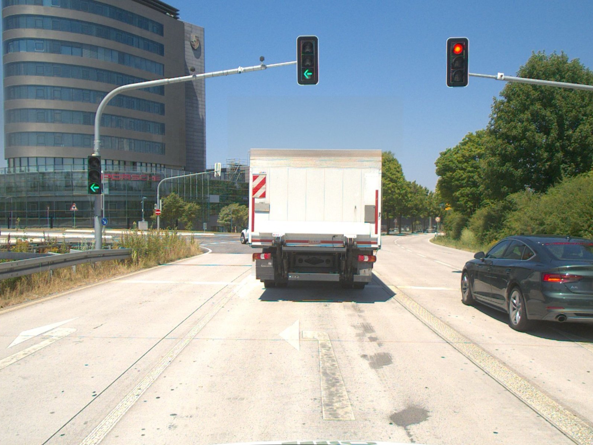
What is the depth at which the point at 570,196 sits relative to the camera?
99.6 ft

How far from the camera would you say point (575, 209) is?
2896 centimetres

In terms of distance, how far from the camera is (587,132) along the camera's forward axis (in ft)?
131

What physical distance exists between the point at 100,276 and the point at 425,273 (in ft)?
32.5

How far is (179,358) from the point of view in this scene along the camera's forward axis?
6.84 meters

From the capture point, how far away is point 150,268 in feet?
63.4

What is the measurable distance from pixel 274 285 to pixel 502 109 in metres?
35.6

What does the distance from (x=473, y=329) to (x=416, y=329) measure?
0.85 metres

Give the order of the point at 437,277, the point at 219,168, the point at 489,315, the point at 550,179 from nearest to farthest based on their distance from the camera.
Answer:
the point at 489,315
the point at 437,277
the point at 550,179
the point at 219,168

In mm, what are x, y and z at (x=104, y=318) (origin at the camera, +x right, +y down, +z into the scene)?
(-3039, 1449, 9473)

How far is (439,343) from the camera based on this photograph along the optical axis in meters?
7.75

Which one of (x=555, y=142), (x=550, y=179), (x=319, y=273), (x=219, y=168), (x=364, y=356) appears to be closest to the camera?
(x=364, y=356)

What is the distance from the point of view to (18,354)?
6806 millimetres

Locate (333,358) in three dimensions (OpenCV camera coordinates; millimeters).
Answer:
(423, 1477, 6843)

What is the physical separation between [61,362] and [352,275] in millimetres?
6250

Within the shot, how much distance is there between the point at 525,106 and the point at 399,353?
3940 centimetres

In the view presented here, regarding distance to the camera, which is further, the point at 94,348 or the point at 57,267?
the point at 57,267

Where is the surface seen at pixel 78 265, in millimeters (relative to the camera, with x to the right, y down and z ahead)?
(-5746, 1077, 15753)

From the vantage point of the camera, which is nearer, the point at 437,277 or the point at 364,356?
the point at 364,356

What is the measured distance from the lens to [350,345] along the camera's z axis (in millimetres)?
7701

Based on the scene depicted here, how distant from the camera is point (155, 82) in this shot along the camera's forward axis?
1816cm

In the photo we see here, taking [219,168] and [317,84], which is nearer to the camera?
[317,84]

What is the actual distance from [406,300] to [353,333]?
387cm
